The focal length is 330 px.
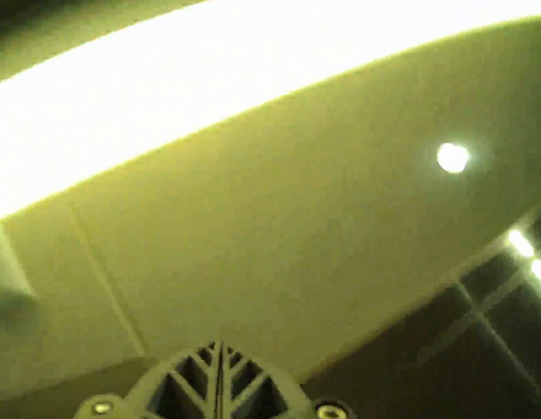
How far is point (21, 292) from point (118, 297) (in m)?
0.040

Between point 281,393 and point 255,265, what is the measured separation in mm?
74

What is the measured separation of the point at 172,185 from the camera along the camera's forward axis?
0.152 m

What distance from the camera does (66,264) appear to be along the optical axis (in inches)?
4.86

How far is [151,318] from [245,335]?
44 millimetres

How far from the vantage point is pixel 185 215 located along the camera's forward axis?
0.149 meters

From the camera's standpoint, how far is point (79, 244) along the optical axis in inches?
5.03

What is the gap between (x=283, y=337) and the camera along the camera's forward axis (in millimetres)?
149

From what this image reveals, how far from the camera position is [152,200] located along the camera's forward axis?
0.478ft

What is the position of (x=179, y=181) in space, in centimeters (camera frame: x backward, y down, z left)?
(-15.3, -1.4, 4.2)

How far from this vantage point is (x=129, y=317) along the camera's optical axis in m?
0.126

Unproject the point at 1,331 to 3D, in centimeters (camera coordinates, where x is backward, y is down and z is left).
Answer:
(-10.8, 4.9, 11.0)

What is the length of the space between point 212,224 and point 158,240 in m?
0.027

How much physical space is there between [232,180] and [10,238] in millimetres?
106

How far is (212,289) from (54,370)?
0.241ft

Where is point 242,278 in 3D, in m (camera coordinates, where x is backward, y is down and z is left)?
(-0.150, 0.032, 0.012)

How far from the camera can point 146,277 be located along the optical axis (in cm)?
13.4

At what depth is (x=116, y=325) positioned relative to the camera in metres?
0.122
